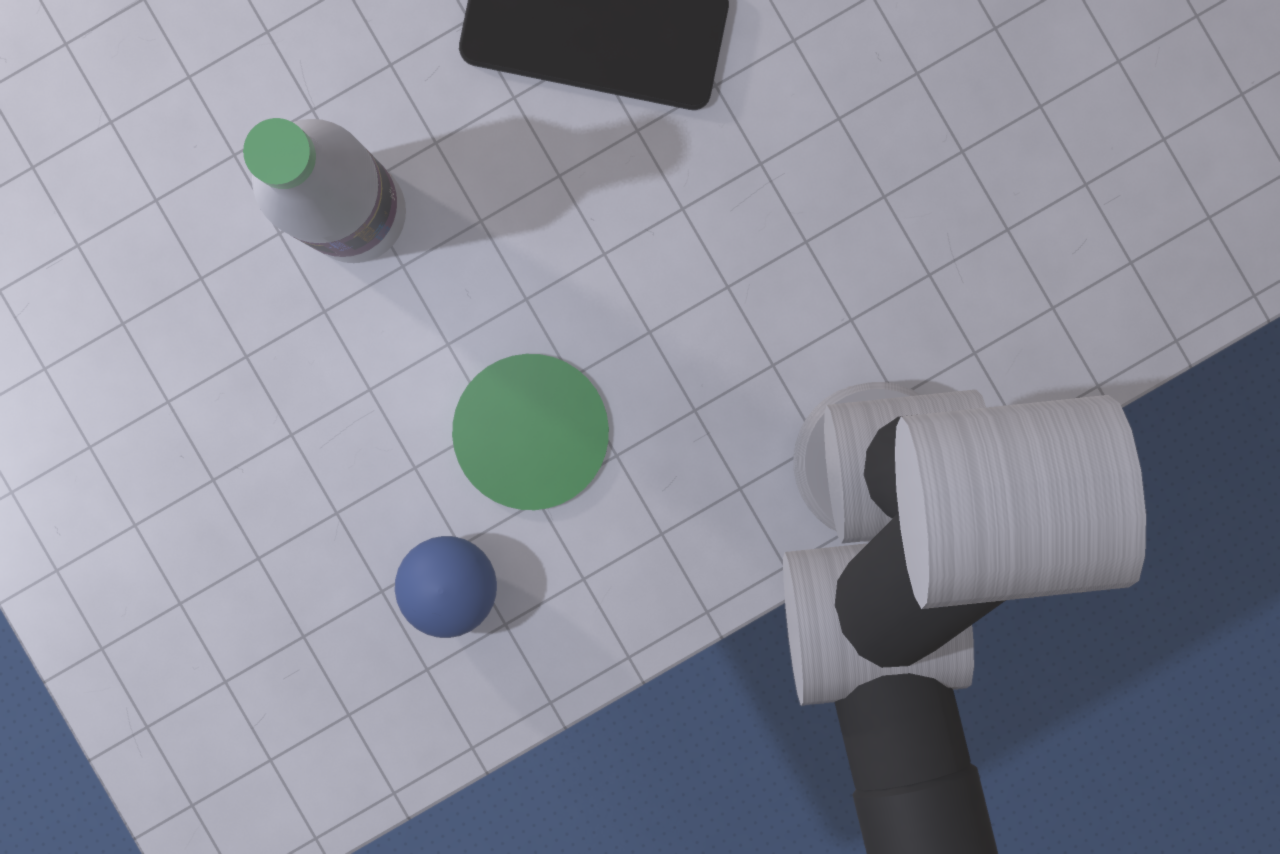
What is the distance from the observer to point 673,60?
1.079 meters

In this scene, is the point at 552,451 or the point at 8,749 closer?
the point at 552,451

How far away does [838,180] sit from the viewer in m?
1.087

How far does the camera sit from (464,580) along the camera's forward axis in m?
1.033

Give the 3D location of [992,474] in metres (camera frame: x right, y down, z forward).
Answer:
(0.119, 0.016, 0.642)

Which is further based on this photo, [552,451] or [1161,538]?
[1161,538]

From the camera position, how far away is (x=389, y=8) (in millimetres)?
1087

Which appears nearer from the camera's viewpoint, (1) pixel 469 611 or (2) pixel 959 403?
(2) pixel 959 403

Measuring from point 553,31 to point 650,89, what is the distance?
64 millimetres

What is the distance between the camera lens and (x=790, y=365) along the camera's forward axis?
3.565 ft

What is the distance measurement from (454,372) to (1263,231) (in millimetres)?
470

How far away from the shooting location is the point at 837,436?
906 mm

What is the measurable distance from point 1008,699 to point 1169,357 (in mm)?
893

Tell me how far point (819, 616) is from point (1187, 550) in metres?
1.207

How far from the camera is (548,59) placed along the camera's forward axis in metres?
1.079

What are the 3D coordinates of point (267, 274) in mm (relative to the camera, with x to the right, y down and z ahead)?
(-213, -87, 1087)

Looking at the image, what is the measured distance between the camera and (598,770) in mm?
1919

